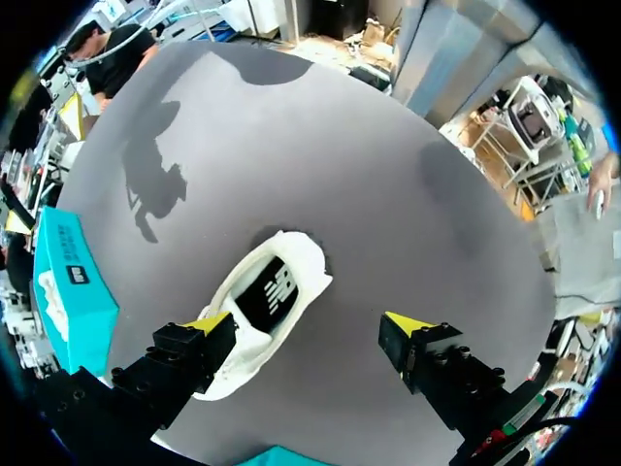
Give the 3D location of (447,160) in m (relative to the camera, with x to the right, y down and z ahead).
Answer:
(0.242, -0.134, 0.280)

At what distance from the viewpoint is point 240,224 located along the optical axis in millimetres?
274

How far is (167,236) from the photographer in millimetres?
275

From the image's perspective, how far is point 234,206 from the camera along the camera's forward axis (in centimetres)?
27.7

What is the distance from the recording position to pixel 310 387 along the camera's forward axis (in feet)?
0.808

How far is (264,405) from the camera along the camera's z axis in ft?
0.796

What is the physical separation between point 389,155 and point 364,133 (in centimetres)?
5.3

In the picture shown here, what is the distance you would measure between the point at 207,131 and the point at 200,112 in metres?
0.063

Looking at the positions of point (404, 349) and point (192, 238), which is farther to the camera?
point (192, 238)

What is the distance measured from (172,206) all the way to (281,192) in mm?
187

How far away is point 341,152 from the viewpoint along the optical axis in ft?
0.927

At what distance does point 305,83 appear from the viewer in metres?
0.299

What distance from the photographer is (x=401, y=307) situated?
0.257m

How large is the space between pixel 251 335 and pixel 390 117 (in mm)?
371

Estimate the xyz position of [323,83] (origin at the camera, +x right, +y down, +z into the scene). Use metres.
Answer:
(0.027, -0.282, 0.299)

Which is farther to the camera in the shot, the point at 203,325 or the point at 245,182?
the point at 245,182

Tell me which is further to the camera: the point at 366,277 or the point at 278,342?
the point at 366,277
